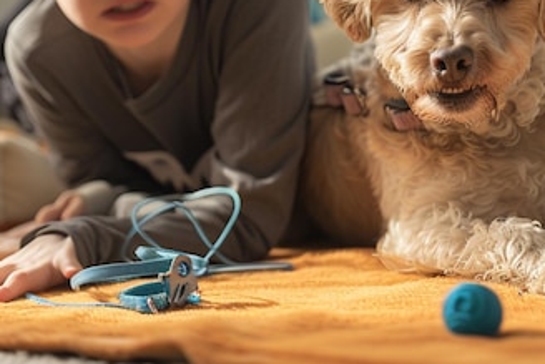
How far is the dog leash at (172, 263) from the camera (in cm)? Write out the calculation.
Edges: (26, 297), (240, 216)
Real size ≈ 33.6 cm
Size in the image = √((240 − 26)² + (297 − 216)²) = 229 px
Focal length ≈ 1260 px
Depth = focal length × real size / size in the image = 1260 × 33.6 / 229 = 184.9 cm
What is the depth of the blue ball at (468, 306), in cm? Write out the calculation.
Edges: (441, 309), (503, 309)
Real size ≈ 6.8 cm
Size in the image = 503 − 441 = 62 px
Depth = focal length × real size / size in the image = 1260 × 6.8 / 62 = 138.2 cm
